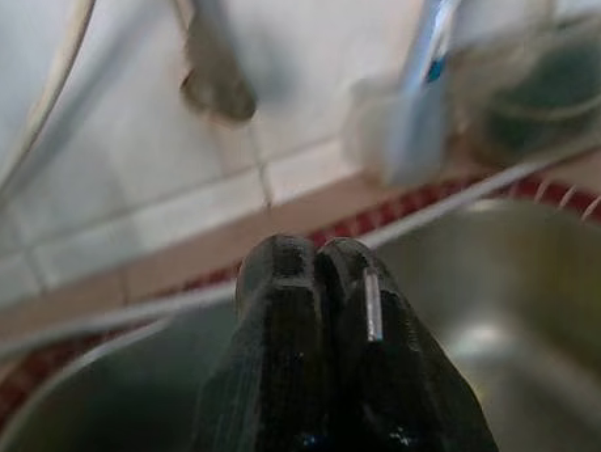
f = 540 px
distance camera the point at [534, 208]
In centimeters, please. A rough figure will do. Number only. 39
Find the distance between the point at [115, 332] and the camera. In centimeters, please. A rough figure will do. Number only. 34
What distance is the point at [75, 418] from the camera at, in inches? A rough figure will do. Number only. 13
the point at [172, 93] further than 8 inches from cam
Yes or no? Yes
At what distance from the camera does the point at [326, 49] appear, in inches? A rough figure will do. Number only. 17
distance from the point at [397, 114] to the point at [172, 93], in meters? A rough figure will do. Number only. 0.17
